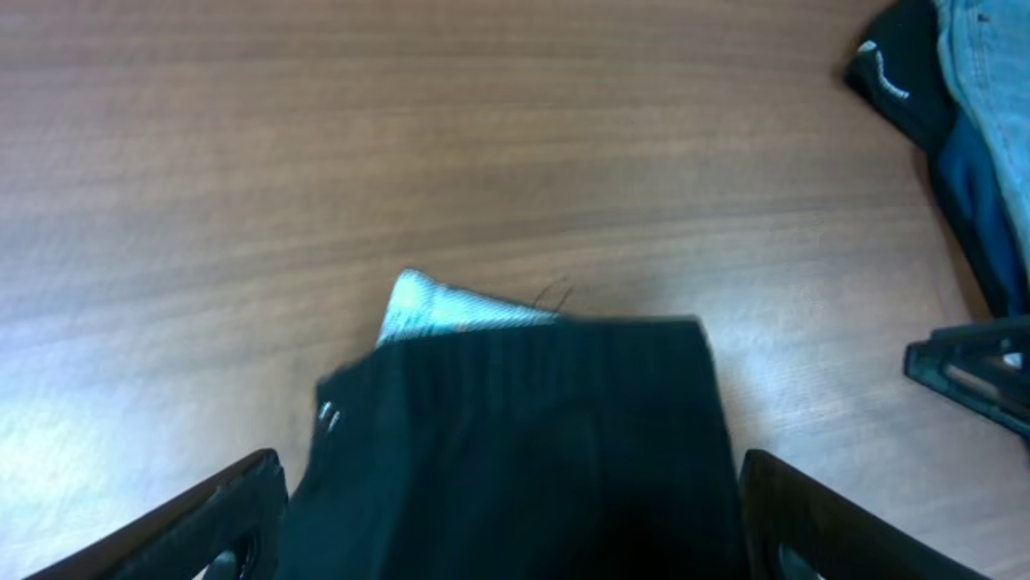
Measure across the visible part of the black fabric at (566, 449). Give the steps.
Physical span ≈ 23.9 cm
Edge pixels: (313, 449), (729, 449)
Span in the image = 729 - 313 = 416 px
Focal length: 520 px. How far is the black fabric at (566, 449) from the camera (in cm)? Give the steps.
Depth = focal length · physical span / span in the image = 520 · 23.9 / 416 = 29.9 cm
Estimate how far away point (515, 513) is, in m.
0.283
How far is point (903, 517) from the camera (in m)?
0.348
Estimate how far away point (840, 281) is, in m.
0.392
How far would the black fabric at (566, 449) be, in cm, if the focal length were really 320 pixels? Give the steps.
Depth = focal length · physical span / span in the image = 320 · 23.9 / 416 = 18.4 cm
